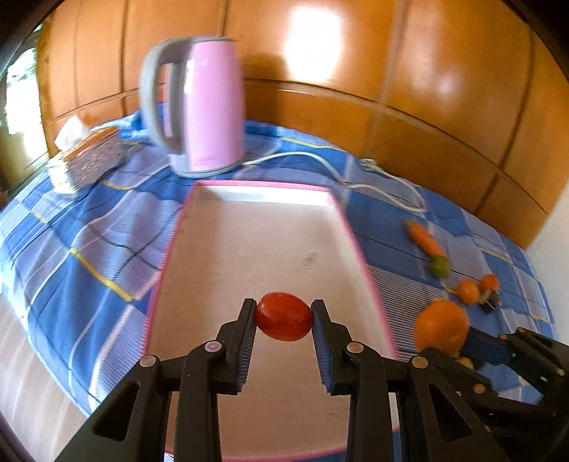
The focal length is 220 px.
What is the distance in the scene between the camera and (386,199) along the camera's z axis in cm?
33.6

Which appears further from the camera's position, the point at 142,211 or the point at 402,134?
the point at 402,134

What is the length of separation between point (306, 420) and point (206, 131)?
14.68 inches

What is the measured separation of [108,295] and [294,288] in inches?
7.59

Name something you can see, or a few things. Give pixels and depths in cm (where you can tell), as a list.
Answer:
- red tomato [283,321]: 10.7 cm
- tissue box [85,160]

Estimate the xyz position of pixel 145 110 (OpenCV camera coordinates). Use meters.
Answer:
(-0.178, -0.179, 0.201)

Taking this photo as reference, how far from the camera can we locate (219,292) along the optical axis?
194mm

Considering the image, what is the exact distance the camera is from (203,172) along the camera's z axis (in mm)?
330

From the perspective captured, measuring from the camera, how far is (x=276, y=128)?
446 mm

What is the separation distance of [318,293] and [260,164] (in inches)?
10.71

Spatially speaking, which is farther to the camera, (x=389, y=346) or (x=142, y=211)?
(x=142, y=211)

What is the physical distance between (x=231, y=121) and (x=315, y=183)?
171 millimetres

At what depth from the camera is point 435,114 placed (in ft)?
1.094

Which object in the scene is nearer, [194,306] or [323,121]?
[194,306]

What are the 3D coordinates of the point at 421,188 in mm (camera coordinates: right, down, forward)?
(339, -144, 440)

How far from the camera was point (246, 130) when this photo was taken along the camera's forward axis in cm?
46.0

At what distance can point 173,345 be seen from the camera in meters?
0.149

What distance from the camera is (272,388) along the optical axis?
141 mm
